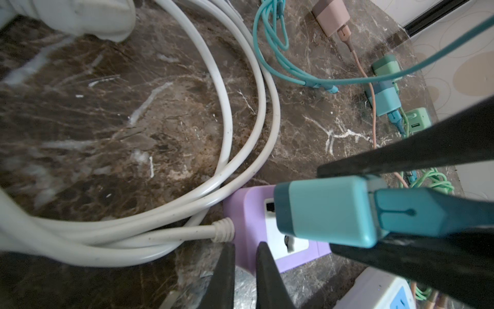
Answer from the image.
- Gripper-view vertical move to the strip seen at x=246, y=208: up
- the plug seen at x=326, y=211 offset left or right (mm; positive means right): 35
- end effector lateral offset to the strip seen at x=246, y=208 (mm; positive means right): 2
- TCP vertical move in camera frame for the plug seen at x=326, y=211: up
- end effector to the strip seen at x=246, y=208 axial (mm): 15
